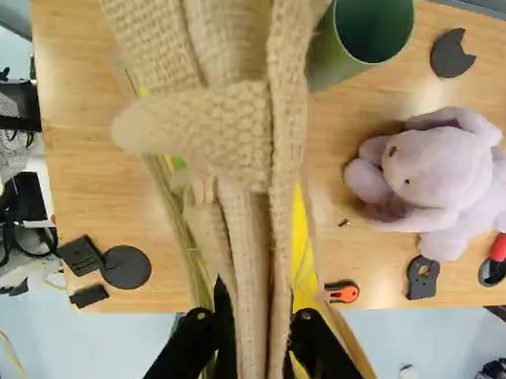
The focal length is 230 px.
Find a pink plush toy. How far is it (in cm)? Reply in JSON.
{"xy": [430, 180], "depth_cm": 29.4}
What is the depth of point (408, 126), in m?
0.40
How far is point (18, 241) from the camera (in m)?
0.58
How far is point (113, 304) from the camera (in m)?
0.46
